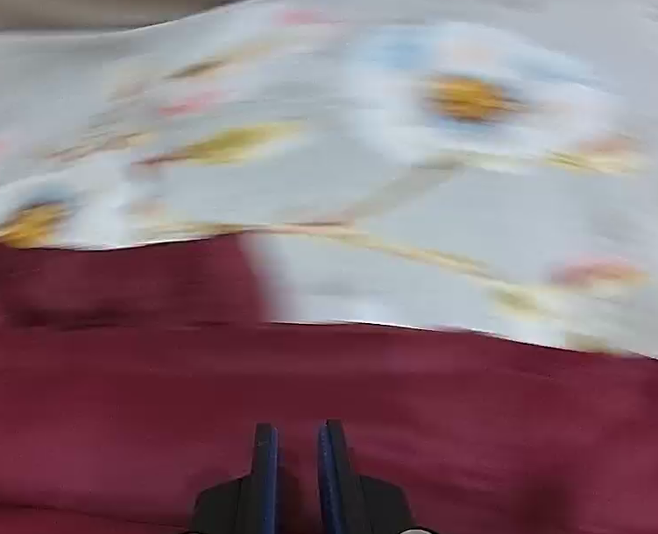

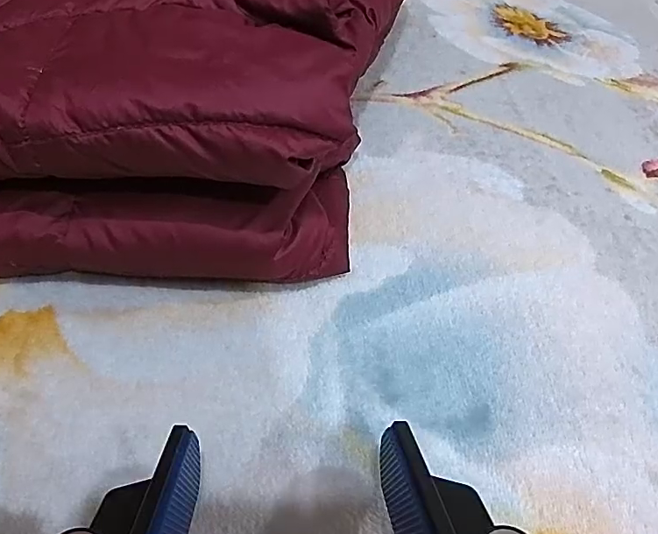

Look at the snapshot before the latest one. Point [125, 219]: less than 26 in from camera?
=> yep
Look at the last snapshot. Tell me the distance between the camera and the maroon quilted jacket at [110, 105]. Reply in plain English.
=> Somewhere near 5.2 in.
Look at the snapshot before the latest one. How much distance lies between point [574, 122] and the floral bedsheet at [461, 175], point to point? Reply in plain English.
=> Looks like 3.7 in.
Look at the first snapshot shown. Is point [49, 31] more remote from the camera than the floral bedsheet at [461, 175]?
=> yep
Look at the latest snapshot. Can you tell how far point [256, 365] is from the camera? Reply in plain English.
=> Its depth is about 5.9 in.
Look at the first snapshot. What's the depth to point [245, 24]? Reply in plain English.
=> Its depth is about 18.3 in.
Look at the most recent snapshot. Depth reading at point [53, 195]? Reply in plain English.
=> 6.2 in.
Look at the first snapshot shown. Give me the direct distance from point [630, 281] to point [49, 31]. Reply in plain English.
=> Roughly 22.7 in.
